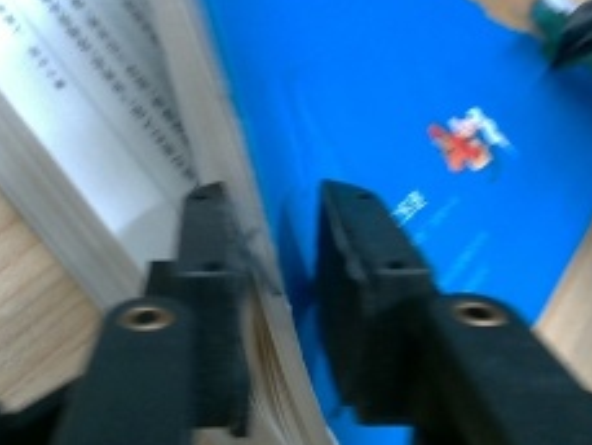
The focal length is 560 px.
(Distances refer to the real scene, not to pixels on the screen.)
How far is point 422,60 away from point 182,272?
0.444ft

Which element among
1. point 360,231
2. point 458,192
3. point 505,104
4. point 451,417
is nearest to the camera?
point 451,417

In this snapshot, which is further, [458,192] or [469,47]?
[469,47]

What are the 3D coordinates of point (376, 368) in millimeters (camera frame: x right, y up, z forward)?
(12, -22, 83)

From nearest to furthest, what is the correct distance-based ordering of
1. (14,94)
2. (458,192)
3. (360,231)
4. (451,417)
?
(451,417)
(360,231)
(14,94)
(458,192)

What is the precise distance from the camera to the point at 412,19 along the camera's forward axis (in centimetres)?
19.5

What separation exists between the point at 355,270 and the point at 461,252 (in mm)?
84

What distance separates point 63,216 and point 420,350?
8.4cm

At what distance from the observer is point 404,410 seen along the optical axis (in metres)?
0.085

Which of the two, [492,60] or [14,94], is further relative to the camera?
[492,60]

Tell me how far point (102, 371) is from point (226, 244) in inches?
1.29

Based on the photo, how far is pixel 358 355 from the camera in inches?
3.33

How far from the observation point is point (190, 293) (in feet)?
0.264

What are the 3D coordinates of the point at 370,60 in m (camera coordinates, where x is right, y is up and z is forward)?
(0.022, 0.049, 0.174)

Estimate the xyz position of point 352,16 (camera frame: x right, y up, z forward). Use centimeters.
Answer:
(1.7, 6.3, 17.9)

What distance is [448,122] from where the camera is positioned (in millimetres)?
182

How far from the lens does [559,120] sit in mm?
219

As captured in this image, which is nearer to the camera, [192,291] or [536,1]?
[192,291]

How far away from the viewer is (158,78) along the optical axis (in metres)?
0.138

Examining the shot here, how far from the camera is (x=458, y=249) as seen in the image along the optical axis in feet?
0.532

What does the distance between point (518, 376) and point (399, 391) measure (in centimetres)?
2.4

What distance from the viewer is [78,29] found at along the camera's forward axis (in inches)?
5.16

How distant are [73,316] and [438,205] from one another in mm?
103
